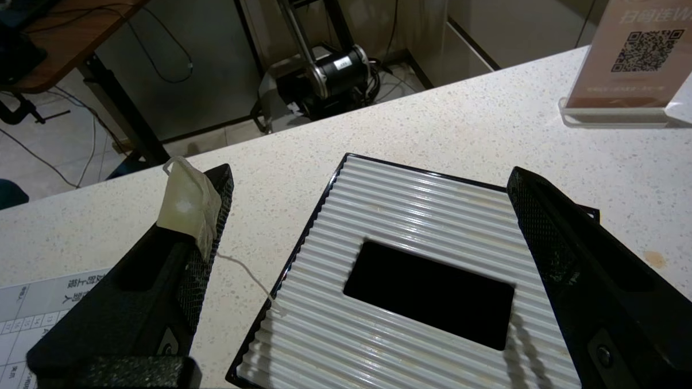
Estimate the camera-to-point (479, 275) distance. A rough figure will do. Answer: roughly 17 cm
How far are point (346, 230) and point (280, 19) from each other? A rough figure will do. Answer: roughly 166 cm
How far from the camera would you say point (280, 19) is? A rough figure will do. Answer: roughly 163 cm
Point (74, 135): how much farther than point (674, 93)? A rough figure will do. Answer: roughly 138 cm
